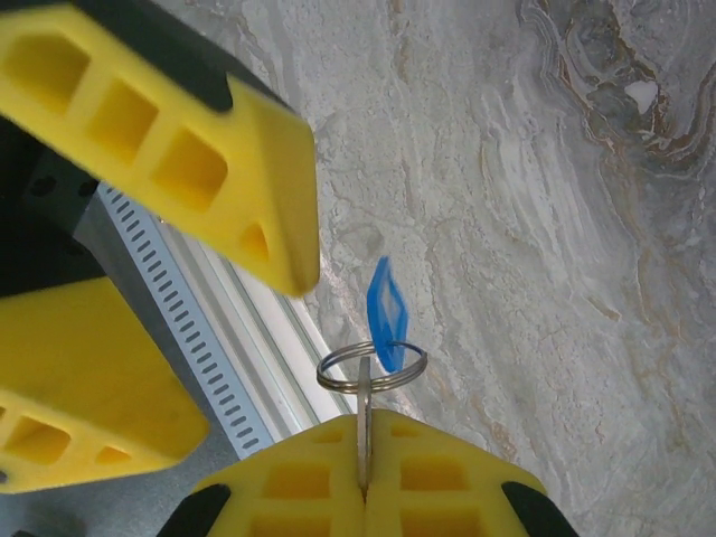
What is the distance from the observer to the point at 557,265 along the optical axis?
0.314 metres

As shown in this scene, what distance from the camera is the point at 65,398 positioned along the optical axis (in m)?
0.087

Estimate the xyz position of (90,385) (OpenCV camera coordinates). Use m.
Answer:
(-0.058, 0.025, 0.093)

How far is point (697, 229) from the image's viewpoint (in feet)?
0.949

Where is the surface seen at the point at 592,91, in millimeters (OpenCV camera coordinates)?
(162, -124, 302)

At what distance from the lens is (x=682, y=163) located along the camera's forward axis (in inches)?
11.40

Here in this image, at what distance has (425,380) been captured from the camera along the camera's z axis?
34.4 centimetres

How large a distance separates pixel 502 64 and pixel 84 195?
294mm

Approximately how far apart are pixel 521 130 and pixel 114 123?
0.993 feet

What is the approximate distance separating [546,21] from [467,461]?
33.7cm

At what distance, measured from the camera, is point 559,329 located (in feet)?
1.036

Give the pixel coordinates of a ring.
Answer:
[371, 367]

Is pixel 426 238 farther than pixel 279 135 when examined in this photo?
Yes

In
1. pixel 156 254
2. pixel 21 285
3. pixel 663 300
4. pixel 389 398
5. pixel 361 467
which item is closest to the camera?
pixel 361 467

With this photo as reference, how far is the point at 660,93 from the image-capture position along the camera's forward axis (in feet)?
0.955

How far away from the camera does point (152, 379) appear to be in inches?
4.13

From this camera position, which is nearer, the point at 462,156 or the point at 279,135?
the point at 279,135

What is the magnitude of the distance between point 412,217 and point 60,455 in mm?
283
